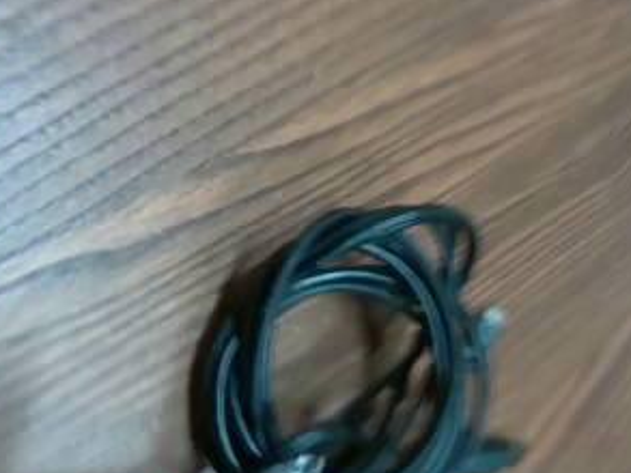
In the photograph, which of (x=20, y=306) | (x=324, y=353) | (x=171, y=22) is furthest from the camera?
(x=324, y=353)

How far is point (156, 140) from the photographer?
21.4cm

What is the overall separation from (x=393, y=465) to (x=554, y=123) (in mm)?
180

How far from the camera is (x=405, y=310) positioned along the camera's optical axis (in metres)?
0.249

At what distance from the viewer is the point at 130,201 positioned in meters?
0.208

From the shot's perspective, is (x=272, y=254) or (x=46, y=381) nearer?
(x=46, y=381)

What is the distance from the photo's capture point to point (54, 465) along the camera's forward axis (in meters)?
0.192

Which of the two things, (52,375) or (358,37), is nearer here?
(52,375)

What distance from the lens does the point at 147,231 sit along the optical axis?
0.211 m

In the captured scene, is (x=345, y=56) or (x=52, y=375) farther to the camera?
(x=345, y=56)

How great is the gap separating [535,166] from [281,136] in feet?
0.444

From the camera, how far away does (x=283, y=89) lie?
0.242 m

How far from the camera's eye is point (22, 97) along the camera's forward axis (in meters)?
0.191

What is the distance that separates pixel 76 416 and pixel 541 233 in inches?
8.60

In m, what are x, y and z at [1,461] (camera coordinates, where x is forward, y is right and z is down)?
(0.184, -0.086, 0.061)

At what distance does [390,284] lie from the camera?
0.783ft

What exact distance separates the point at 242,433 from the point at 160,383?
0.096 feet

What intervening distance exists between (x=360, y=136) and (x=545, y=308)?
0.127 m

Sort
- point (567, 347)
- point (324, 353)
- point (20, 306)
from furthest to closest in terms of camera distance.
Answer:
point (567, 347)
point (324, 353)
point (20, 306)

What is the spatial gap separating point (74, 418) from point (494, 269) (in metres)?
0.184

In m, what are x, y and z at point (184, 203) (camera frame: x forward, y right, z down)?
(0.219, -0.041, -0.010)

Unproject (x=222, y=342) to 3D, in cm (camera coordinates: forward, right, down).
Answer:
(21.5, -2.9, 3.3)

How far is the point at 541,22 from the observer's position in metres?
0.325
